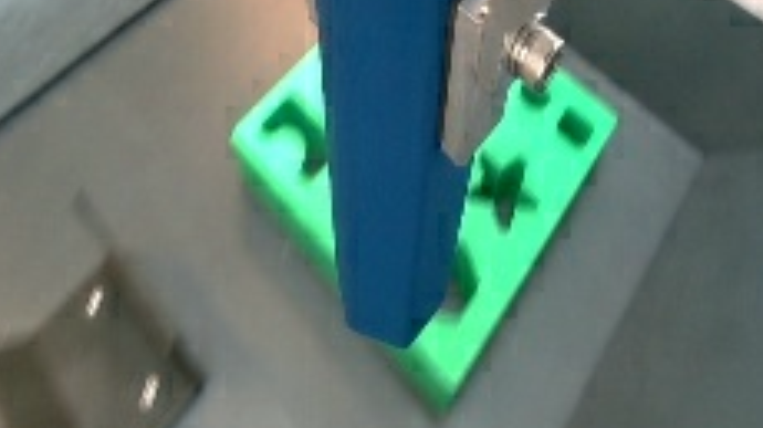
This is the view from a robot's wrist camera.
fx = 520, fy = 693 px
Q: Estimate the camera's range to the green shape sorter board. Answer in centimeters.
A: 41.2 cm
